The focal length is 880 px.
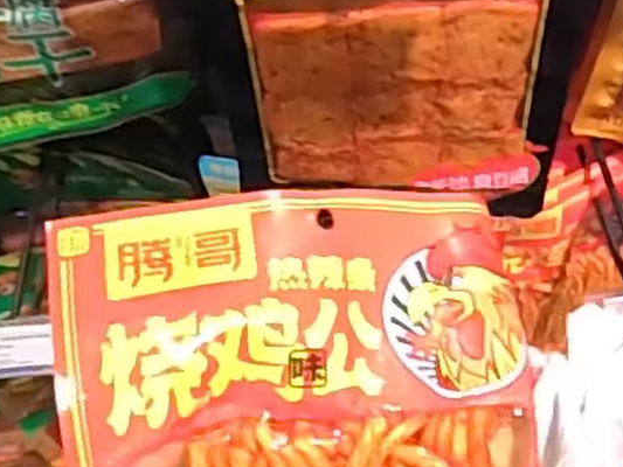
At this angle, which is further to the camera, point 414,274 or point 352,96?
point 352,96

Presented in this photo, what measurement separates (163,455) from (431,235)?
12.9cm

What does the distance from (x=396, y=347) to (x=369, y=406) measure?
0.024 meters

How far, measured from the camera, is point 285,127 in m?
0.460

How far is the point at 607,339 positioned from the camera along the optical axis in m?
0.342

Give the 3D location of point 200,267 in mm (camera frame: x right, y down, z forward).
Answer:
(-39, 12, 318)

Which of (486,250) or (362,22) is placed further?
(362,22)

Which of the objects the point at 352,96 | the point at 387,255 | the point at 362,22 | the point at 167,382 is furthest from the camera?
the point at 352,96

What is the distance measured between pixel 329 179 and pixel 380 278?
0.528ft

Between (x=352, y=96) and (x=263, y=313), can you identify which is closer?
(x=263, y=313)

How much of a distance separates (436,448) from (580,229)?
1.137ft

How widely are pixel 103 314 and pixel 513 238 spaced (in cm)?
35.3

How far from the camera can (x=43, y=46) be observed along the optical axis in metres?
0.475

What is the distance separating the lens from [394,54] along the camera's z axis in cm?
41.4

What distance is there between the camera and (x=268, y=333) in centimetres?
31.0

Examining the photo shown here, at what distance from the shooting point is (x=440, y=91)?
1.432 feet

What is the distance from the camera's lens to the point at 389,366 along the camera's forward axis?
1.065ft

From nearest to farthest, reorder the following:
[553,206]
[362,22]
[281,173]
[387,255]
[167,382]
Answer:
[167,382] → [387,255] → [362,22] → [281,173] → [553,206]

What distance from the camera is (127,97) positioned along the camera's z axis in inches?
20.77

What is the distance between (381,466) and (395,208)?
97mm

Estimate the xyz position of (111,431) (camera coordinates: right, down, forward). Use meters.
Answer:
(-0.066, 0.066, 0.306)

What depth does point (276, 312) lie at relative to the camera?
0.312 meters

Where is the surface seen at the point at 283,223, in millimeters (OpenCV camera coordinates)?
(-10, -4, 326)
